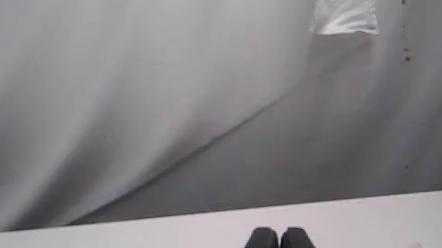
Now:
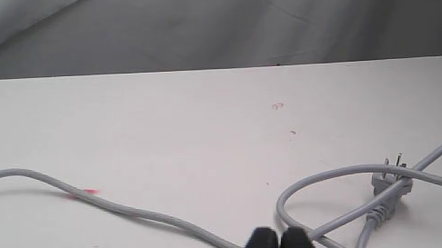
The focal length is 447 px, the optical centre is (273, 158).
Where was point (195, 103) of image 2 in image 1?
[337, 243]
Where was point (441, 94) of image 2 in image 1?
out of view
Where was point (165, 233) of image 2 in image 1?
out of view
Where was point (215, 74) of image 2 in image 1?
[351, 206]
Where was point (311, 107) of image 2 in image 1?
out of view
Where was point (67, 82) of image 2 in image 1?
[226, 217]
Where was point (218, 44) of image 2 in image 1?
[348, 154]
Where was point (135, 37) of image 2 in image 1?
[274, 155]
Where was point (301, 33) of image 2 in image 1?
[430, 139]
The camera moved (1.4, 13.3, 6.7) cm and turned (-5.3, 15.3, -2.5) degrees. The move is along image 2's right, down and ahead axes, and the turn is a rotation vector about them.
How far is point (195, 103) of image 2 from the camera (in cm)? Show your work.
In image 1: (337, 243)
Lens distortion: small
Corrected for the turn = (337, 243) rotated by (5.3, -15.3, 2.5) degrees = (214, 201)
Parallax in y = 201 - 103 = 98 px
Pixels from centre = 201 - 158 = 43 px
Depth = (focal length * move down - pixels from centre * move ahead) / parallax = (447 * 13.3 - 43 * 6.7) / 98 = (5945.1 - 288.1) / 98 = 5657 / 98 = 57.7 cm
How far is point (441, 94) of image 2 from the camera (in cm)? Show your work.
In image 1: out of view, so can't triangulate
Depth by eye ~ 58.2 cm
